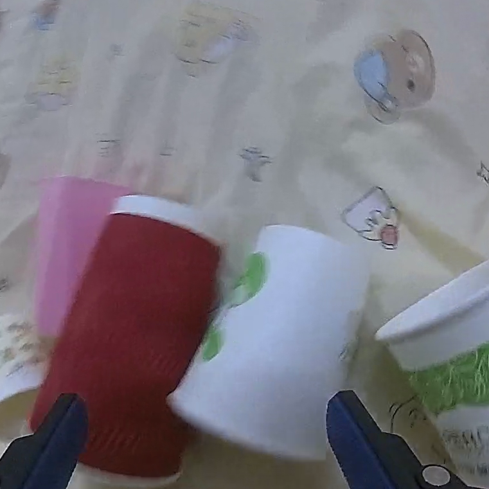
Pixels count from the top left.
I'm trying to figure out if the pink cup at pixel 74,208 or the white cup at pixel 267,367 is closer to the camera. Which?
the white cup
